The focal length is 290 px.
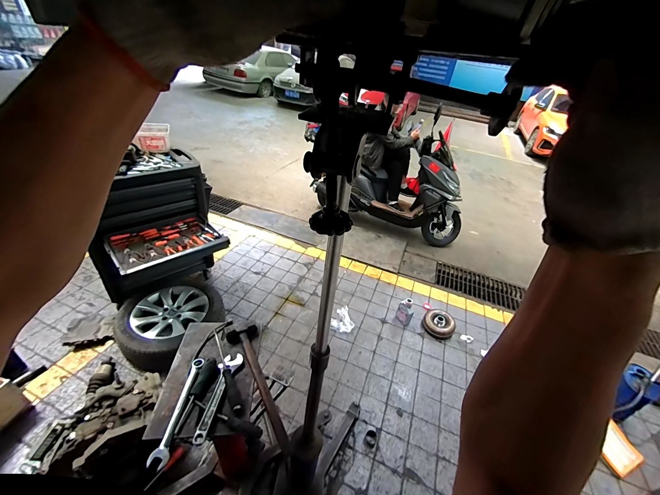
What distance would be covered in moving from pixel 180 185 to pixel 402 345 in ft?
5.983

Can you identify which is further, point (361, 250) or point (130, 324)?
point (361, 250)

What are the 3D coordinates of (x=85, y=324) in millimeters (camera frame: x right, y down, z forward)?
(-1586, 498, 1848)

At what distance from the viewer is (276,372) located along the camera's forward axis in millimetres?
1422

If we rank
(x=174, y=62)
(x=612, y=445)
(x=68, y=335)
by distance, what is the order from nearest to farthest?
(x=174, y=62)
(x=612, y=445)
(x=68, y=335)

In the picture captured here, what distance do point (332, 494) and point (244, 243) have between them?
206.4 cm

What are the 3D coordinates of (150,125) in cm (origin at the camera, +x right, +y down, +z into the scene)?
(-123.7, -84.1, 196.7)

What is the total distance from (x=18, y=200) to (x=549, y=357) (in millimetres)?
379

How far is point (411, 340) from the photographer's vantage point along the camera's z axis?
2.049 m

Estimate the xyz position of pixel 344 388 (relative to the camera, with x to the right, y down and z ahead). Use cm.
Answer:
(8.6, 85.0, 171.5)

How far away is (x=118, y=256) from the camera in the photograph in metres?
1.534

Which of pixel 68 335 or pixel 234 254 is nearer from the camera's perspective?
pixel 68 335

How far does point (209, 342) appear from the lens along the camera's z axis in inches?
35.31

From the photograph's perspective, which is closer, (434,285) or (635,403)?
(635,403)

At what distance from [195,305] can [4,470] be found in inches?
39.58

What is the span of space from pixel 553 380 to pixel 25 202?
386 millimetres

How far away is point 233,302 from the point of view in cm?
218.8

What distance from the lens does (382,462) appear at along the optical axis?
142.0cm

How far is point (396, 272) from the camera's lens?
270.9 centimetres

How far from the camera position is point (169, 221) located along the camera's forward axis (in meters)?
1.819

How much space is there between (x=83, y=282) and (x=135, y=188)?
1180mm

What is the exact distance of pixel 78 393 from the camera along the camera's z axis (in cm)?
150.1

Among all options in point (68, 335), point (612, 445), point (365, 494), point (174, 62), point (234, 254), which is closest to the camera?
point (174, 62)
